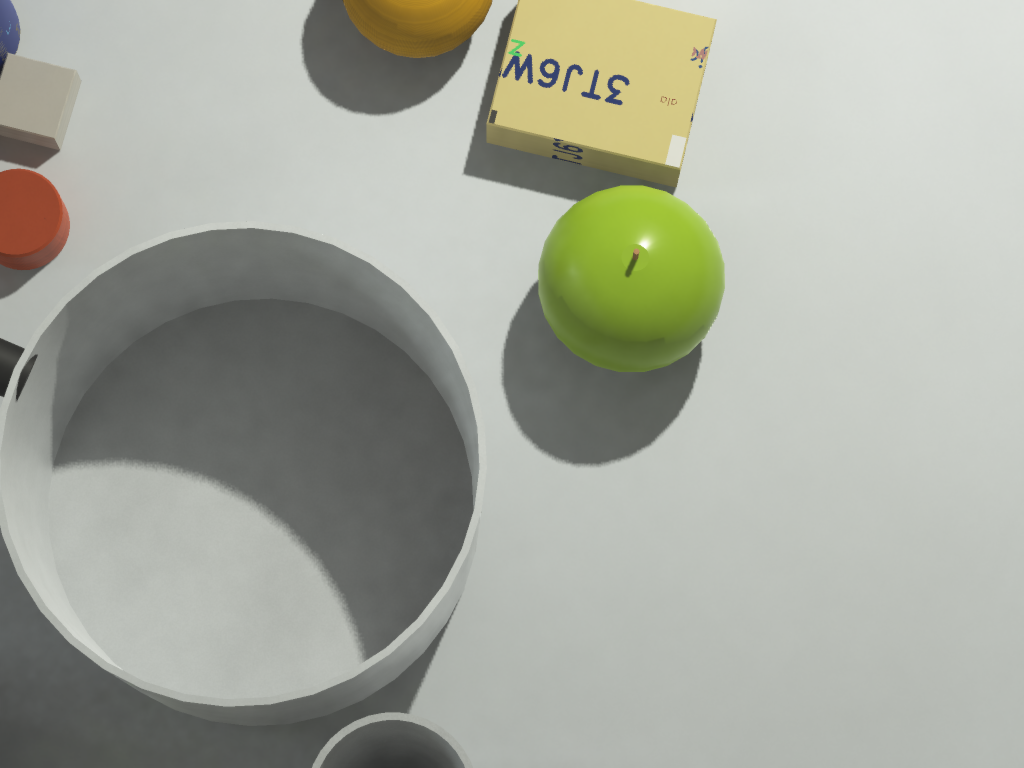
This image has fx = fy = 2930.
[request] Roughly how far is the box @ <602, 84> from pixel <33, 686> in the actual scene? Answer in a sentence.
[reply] My estimate is 0.37 m.
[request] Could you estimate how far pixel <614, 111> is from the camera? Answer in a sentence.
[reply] It's 1.31 m away.
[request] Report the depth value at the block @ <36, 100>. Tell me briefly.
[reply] Approximately 1.32 m.
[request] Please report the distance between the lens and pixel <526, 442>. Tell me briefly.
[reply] Somewhere near 1.31 m.
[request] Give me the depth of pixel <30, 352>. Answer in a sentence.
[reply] It's 1.20 m away.
